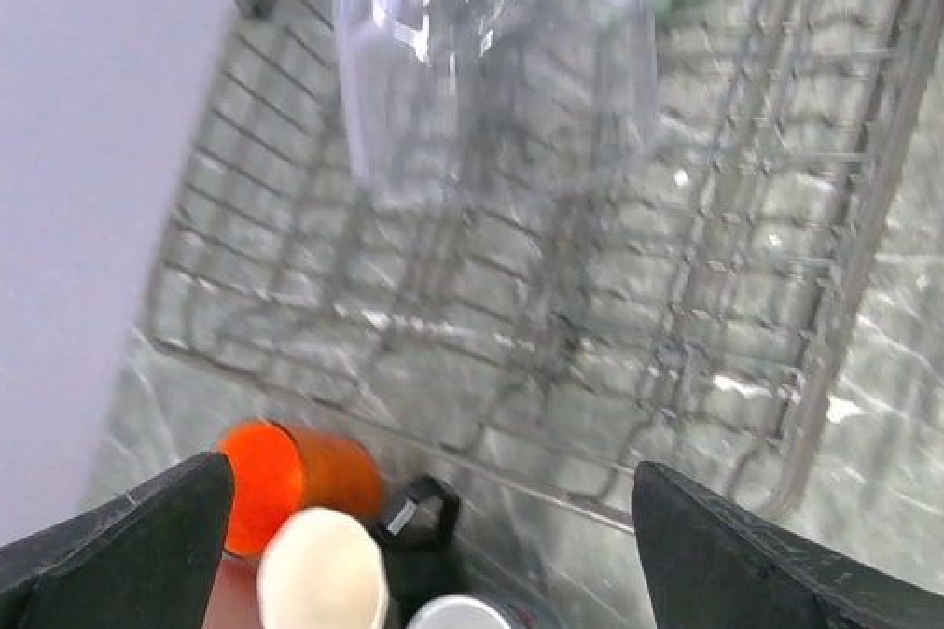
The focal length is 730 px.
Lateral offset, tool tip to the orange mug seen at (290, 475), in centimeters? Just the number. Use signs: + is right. -9.4
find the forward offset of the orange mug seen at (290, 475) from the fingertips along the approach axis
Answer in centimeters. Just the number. 16.6
